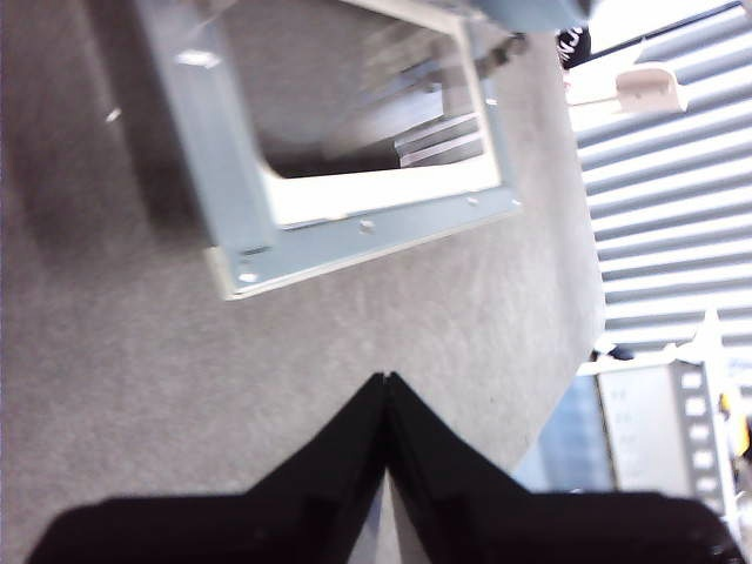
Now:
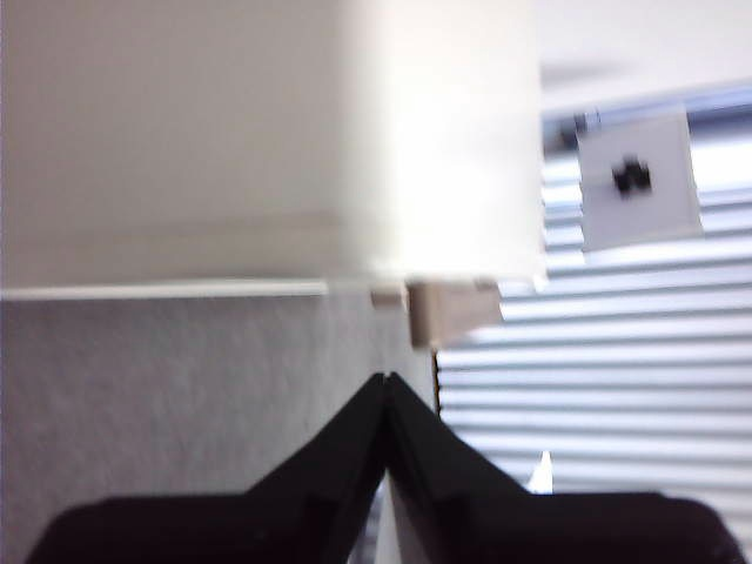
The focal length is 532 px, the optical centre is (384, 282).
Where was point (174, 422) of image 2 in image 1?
[348, 117]
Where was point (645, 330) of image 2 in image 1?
out of view
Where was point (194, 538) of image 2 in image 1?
on the gripper
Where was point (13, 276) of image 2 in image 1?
out of view
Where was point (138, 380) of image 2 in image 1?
[307, 61]
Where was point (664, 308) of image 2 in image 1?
out of view
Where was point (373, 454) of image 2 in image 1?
on the gripper
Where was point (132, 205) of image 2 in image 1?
out of view
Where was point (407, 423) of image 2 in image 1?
on the gripper
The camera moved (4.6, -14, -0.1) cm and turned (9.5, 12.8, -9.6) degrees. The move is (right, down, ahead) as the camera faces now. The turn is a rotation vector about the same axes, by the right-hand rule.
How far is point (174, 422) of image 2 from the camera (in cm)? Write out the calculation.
Match in image 1: (348, 117)
Lens distortion: small
With the camera's turn undone = (348, 117) rotated by (-9.5, -12.8, 9.6) degrees = (250, 192)
Disparity in y = 192 - 422 = -230 px
Pixels from centre = 192 - 282 = -90 px
Depth = (focal length * move down - pixels from centre * move ahead) / disparity = (532 * (-14) - (-90) * (-0.1)) / (-230) = (-7448 - 9) / (-230) = -7457 / (-230) = 32.4 cm
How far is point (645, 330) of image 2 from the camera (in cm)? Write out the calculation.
Match in image 1: out of view, so can't triangulate
Depth by eye ≈ 94.0 cm
